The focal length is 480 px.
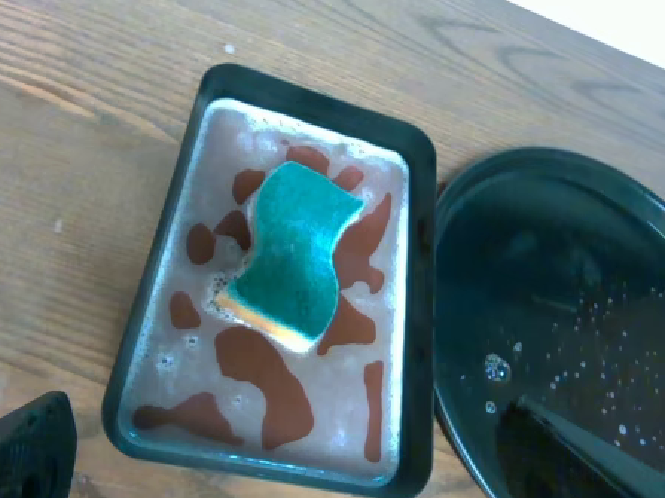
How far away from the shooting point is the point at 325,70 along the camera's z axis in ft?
1.416

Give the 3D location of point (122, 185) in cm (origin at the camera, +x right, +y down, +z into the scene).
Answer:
(-14.3, -4.4, 31.7)

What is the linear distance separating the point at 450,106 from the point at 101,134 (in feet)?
1.033

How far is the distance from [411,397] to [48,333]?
226mm

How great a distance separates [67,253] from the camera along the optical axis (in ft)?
0.938

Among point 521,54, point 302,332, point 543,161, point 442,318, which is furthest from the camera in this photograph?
point 521,54

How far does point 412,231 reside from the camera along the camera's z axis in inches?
14.61

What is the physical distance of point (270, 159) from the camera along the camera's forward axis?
1.178 feet

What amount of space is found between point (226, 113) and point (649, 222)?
0.417 metres

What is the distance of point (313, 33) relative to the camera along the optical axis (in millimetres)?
445

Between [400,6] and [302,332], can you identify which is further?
[400,6]

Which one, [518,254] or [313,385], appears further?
[518,254]

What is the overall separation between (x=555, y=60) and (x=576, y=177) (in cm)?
17.5

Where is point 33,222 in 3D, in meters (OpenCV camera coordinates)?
(-0.188, -0.017, 0.285)

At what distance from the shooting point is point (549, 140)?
19.91 inches

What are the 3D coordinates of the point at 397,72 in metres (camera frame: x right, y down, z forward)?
(0.061, -0.168, 0.466)

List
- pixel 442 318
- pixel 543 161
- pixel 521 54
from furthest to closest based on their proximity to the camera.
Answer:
pixel 521 54 → pixel 543 161 → pixel 442 318

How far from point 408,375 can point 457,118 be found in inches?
10.31

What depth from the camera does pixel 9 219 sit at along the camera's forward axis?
0.280 m

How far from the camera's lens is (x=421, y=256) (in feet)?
1.163

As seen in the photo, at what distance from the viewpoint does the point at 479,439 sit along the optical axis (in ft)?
1.104

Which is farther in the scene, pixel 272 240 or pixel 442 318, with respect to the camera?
pixel 442 318

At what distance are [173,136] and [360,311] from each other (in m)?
0.186
